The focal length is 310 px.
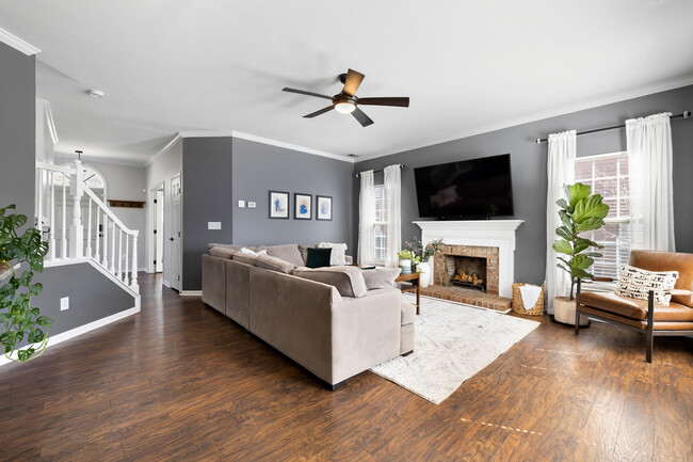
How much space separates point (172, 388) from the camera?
2.21m

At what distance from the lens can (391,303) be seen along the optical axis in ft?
8.29

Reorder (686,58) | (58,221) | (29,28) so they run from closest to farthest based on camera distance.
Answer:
(29,28)
(686,58)
(58,221)

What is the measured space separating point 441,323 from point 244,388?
234 centimetres

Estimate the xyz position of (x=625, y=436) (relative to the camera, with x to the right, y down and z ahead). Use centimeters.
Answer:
(157, 116, 174)

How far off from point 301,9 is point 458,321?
3529mm

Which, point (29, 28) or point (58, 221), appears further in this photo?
point (58, 221)

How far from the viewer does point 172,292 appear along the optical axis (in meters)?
5.32

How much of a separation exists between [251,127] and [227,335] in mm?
3268

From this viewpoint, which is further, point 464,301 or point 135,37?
point 464,301

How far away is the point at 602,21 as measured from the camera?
242 cm

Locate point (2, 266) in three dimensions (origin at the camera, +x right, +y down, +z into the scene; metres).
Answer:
(-1.29, 0.13, 1.15)

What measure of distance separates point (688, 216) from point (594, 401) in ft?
8.89

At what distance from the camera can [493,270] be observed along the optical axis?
4852 millimetres

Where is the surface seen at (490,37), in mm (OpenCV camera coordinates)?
(1223, -1634, 2609)

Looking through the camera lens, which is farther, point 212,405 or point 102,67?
point 102,67

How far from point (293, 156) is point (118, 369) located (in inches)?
175

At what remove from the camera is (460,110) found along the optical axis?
423cm

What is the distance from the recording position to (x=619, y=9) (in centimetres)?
229

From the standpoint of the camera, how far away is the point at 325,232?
659cm

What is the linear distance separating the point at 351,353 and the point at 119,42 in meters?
3.26

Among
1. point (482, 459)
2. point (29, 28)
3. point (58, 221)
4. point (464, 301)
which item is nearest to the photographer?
point (482, 459)

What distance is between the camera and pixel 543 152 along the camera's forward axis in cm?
434
